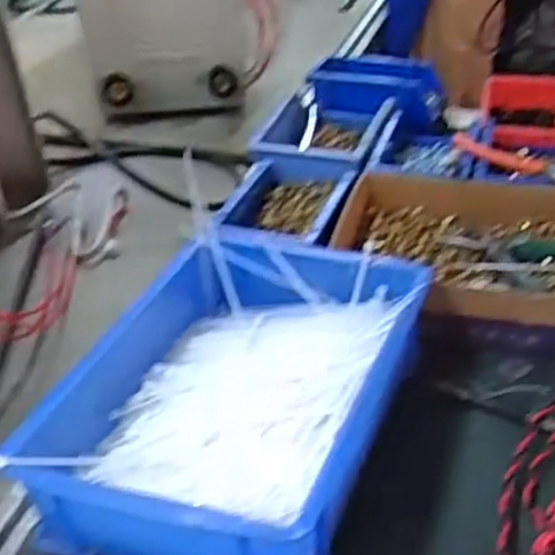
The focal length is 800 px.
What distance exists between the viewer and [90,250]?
0.883m

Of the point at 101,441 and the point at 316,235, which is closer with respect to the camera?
the point at 101,441

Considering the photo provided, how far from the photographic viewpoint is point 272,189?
85.5 centimetres

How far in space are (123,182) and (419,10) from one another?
2.605 feet

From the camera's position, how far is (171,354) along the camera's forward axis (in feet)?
2.132

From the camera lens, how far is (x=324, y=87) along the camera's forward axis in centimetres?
97.9

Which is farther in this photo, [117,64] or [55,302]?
[117,64]

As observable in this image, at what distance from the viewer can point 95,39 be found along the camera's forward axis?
112.1 centimetres

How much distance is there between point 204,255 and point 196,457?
214mm

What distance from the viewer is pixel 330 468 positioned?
18.94 inches

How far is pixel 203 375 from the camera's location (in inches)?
24.36

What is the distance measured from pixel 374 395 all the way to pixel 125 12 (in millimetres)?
718

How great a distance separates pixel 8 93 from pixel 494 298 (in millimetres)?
563

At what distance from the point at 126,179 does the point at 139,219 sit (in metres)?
0.046

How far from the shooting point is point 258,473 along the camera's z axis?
20.24 inches

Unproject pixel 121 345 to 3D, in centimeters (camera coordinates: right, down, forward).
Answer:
(-11.5, 5.2, 61.2)

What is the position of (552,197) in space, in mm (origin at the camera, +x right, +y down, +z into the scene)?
(263, -76, 766)

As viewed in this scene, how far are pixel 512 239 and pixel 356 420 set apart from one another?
0.983 ft

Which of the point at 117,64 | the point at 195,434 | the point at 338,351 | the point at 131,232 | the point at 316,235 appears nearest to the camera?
the point at 195,434

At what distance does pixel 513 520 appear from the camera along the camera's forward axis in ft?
1.706

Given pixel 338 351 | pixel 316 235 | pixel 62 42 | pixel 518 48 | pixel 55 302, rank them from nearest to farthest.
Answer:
1. pixel 338 351
2. pixel 316 235
3. pixel 55 302
4. pixel 62 42
5. pixel 518 48

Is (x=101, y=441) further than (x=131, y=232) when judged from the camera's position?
No

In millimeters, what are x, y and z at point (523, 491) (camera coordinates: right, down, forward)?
(173, 150, 542)
